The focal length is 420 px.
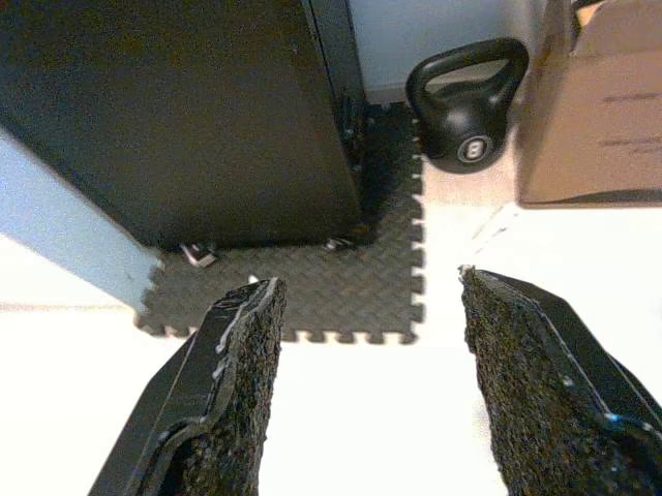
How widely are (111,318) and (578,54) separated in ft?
2.974

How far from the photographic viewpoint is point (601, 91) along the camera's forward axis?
0.557 m

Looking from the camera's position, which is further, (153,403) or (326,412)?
(326,412)

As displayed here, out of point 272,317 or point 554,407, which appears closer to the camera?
point 554,407

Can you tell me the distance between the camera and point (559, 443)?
6.5 centimetres

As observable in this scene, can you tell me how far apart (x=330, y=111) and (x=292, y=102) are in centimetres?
4.8

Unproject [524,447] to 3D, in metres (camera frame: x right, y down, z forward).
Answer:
(0.034, 0.036, 0.075)

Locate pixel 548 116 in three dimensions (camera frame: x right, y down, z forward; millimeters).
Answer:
(314, -194, 616)

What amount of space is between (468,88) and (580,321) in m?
0.824

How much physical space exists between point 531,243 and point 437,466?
0.419m

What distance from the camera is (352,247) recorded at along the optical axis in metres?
0.795

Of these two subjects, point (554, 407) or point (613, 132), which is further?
point (613, 132)

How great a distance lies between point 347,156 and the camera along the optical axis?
612mm

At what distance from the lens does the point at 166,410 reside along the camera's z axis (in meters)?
0.062

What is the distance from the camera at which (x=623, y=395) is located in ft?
0.198

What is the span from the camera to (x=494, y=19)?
829 millimetres

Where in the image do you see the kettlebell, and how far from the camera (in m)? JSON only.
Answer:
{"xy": [468, 103], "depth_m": 0.796}

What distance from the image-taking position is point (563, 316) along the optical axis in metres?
0.073
